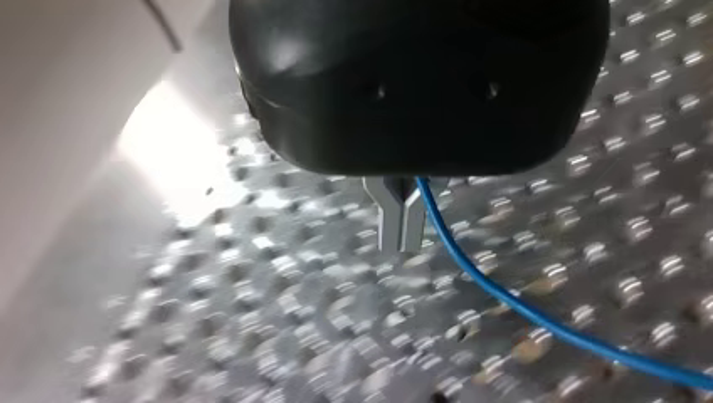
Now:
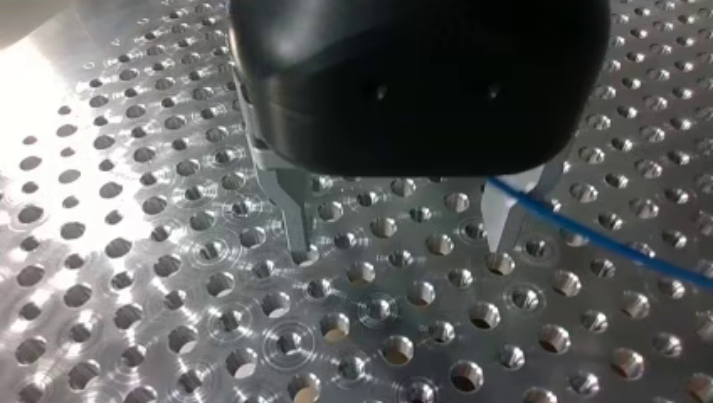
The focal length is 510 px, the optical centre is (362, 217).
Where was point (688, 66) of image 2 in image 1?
out of view
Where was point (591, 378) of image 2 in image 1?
out of view
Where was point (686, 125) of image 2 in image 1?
out of view
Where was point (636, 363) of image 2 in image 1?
out of view
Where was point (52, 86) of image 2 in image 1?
out of view
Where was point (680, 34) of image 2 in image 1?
out of view
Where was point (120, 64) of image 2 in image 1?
out of view
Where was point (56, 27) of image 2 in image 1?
out of view
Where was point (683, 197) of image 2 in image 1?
out of view
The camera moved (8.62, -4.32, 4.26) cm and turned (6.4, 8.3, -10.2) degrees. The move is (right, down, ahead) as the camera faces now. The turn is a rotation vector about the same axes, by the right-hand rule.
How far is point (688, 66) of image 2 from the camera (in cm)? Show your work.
In image 1: out of view, so can't triangulate
Depth ≈ 22.6 cm
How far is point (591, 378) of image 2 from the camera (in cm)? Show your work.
In image 1: out of view, so can't triangulate
Depth ≈ 14.1 cm
